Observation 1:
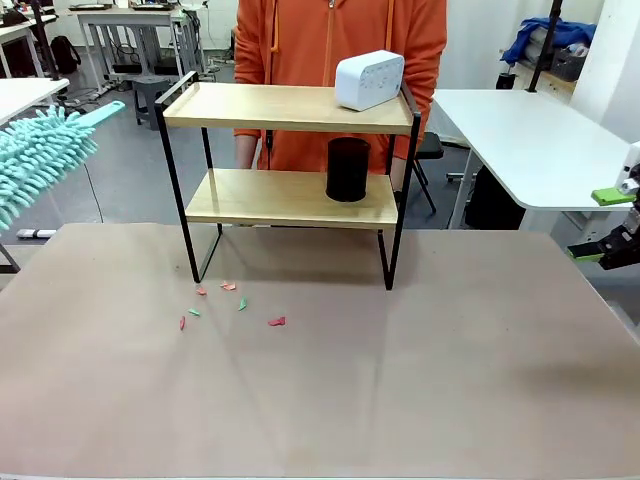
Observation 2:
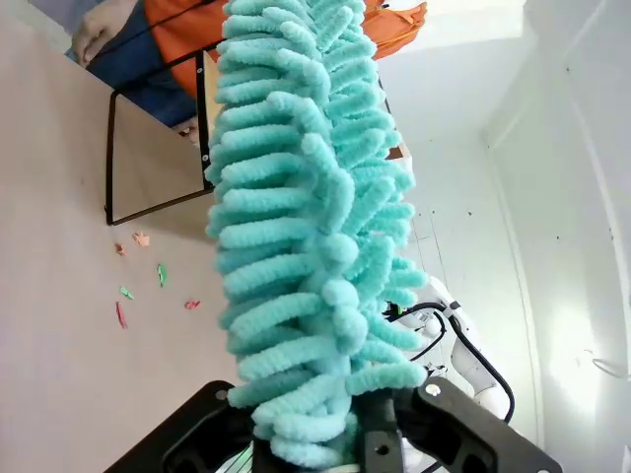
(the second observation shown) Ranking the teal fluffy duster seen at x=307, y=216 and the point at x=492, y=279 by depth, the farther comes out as the point at x=492, y=279.
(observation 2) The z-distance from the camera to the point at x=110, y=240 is 0.40m.
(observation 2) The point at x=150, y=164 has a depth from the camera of 0.52m.
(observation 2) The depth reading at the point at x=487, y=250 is 3.52m.
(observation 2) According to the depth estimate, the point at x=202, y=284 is 0.62m from the camera.
